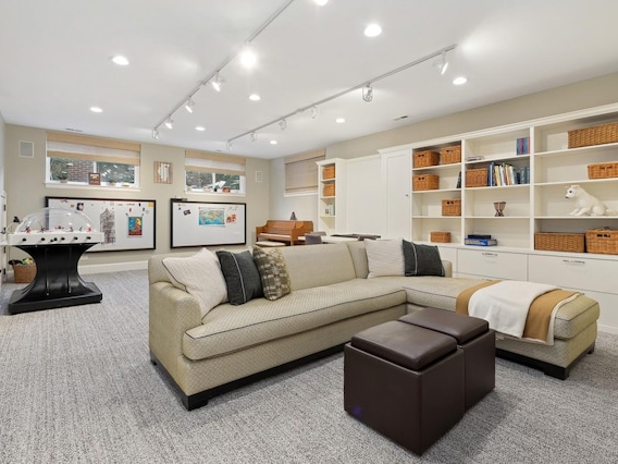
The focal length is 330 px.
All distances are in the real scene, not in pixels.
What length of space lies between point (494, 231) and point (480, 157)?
982 millimetres

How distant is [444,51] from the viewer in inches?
116

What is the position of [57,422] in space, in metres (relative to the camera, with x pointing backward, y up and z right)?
(-1.74, -1.01, -1.34)

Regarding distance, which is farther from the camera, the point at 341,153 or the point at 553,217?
the point at 341,153

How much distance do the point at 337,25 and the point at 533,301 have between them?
2.50 m

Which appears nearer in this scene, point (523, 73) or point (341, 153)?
point (523, 73)

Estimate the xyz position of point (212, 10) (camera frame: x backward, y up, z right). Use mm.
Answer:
(-2380, 1590, -693)

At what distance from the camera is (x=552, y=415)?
1.89 meters

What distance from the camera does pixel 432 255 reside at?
142 inches

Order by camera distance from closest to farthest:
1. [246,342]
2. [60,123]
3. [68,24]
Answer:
[246,342] < [68,24] < [60,123]

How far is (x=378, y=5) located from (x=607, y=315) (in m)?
3.44

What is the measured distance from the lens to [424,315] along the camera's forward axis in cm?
219

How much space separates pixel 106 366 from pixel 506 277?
13.3ft

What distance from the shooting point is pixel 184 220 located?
7.10 m

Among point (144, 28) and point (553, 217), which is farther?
point (553, 217)

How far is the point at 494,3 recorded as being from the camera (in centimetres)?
235

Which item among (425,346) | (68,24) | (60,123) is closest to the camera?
(425,346)

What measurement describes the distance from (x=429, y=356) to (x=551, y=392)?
1.14 metres

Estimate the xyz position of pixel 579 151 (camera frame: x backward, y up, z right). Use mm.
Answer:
(-3687, 861, 2904)

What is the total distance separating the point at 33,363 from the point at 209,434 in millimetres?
1728

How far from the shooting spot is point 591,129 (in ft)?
11.3

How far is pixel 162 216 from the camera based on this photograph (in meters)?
6.84

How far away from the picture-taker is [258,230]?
7.99 m
